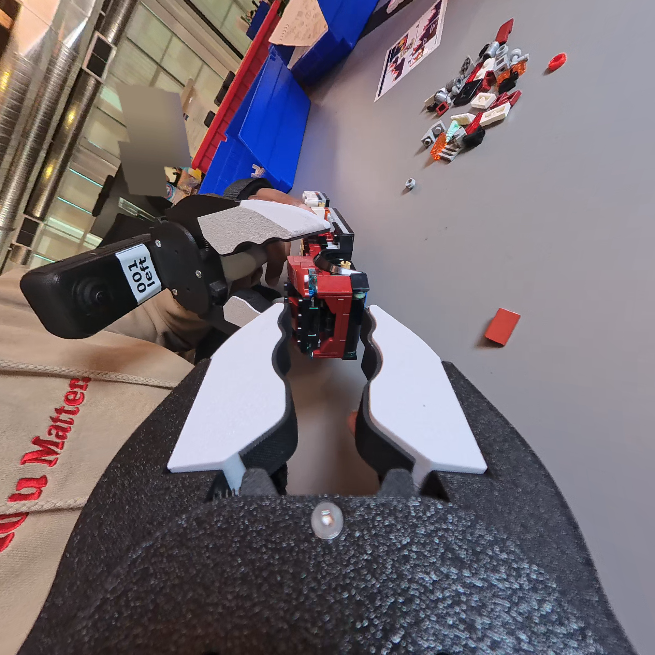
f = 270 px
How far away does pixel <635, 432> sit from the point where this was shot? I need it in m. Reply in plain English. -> The estimated depth of pixel <635, 432> from the camera is 0.090m.
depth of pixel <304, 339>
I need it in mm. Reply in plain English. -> Pixel <304, 339> sits 139mm from the camera.
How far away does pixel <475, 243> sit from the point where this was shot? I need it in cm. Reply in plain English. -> The depth of pixel <475, 243> is 16.1cm.
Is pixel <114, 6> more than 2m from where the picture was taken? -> yes
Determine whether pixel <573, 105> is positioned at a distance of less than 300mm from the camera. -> yes
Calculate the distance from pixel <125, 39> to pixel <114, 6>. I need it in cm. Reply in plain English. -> The vector from pixel <125, 39> to pixel <114, 6> has a length of 39.1cm.
